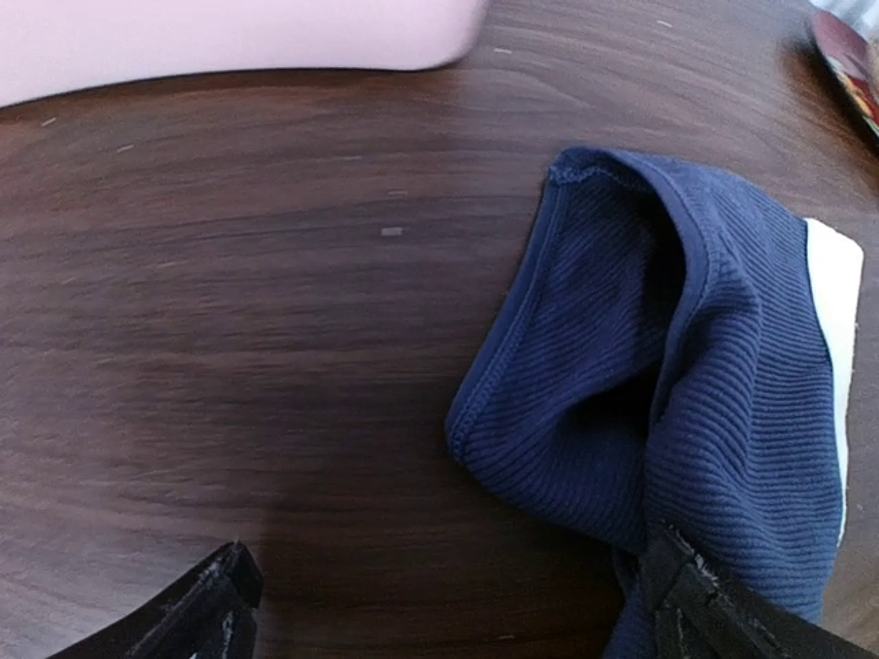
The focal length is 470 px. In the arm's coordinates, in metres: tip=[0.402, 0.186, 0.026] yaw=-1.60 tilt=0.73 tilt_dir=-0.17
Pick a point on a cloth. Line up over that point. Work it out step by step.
Cloth: at (657, 378)
Spot straight below the gripper: (446, 563)
Error right in the picture ≈ 0.052 m
Error up in the picture ≈ 0.044 m
Picture right, in the arm's axes = (cos(yaw), sin(yaw)) = (cos(-1.60), sin(-1.60)) = (-0.029, -1.000)
Picture up, in the arm's axes = (-sin(yaw), cos(yaw)) = (1.000, -0.029)
Move = error right × picture right + error up × picture up = 0.052 × (-0.029, -1.000) + 0.044 × (1.000, -0.029) = (0.042, -0.053) m
New position = tip + move = (0.402, 0.186) + (0.042, -0.053) = (0.444, 0.133) m
Length of the move = √(0.042² + (-0.053)²) = 0.068 m
Lined up to begin with (within 0.02 m)? 0.068 ≥ 0.02, so no
